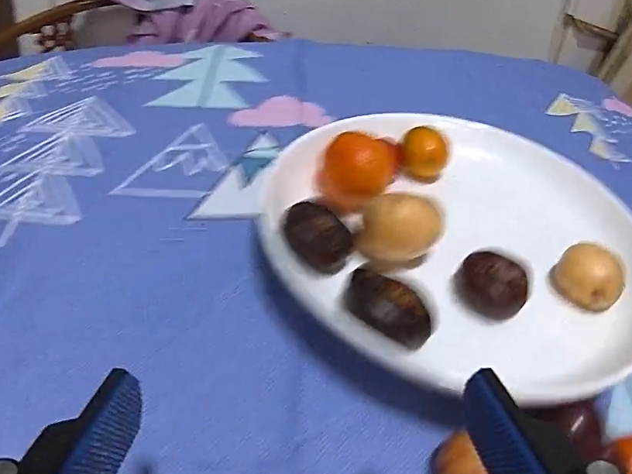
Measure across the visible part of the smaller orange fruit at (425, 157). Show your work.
Actual size: about 3.9 cm
Endpoints: (425, 126), (425, 180)
Size in the image = 180 - 126 = 54 px
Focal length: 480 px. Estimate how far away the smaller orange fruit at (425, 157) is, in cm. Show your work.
Distance from the camera = focal length * actual size / size in the image = 480 * 3.9 / 54 = 34.7 cm
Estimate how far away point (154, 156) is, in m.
0.342
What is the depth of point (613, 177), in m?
0.393
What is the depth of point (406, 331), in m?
0.206
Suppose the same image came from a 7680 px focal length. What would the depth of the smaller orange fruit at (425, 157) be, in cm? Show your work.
Distance from the camera = focal length * actual size / size in the image = 7680 * 3.9 / 54 = 554.7 cm
